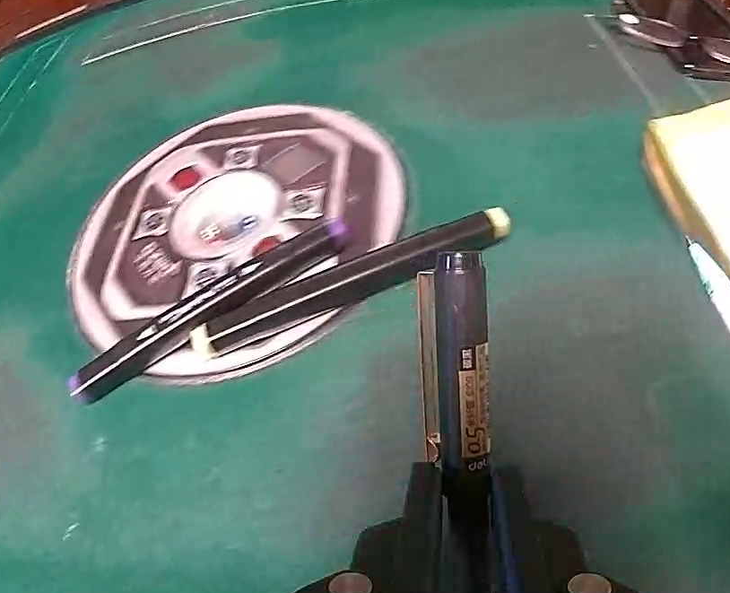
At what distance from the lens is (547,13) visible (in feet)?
1.297

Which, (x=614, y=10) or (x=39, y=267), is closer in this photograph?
(x=39, y=267)

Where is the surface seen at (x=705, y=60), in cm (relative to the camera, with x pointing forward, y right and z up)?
(32.6, 24.4, 18.3)

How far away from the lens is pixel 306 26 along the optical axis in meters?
0.418

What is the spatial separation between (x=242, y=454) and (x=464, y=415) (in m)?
0.121

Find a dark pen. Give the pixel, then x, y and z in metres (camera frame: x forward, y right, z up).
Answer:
(462, 362), at (0.122, 0.022, -0.015)

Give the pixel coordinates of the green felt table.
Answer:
(108, 479)

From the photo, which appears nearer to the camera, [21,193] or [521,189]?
[521,189]

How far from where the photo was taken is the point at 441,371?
12.4cm

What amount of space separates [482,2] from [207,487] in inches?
16.42

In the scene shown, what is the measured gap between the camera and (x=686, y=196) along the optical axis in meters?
0.222

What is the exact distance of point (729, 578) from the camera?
149mm

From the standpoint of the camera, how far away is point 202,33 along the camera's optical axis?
443 mm

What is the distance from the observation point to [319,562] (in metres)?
0.181

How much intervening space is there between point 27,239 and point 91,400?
0.498 ft

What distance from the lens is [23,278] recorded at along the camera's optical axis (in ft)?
0.963

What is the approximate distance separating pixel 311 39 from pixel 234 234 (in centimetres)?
20.8

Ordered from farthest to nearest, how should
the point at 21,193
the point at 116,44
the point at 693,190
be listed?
the point at 116,44, the point at 21,193, the point at 693,190

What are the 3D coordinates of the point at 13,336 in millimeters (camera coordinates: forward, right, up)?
(267, -202, -18)
